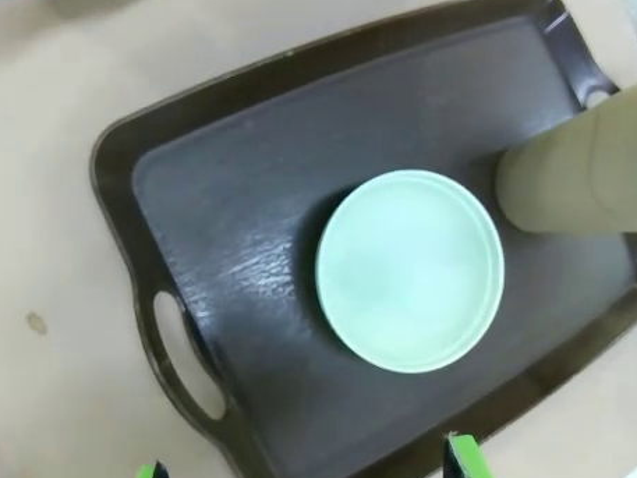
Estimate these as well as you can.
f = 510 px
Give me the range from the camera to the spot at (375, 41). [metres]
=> 0.351 m.
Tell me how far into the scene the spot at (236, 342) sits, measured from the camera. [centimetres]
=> 30.8 cm.
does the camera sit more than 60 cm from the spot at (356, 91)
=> No.
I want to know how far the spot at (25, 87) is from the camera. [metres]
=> 0.268 m.
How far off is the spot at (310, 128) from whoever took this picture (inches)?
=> 13.1 in.
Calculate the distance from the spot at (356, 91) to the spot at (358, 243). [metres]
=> 0.110 m.
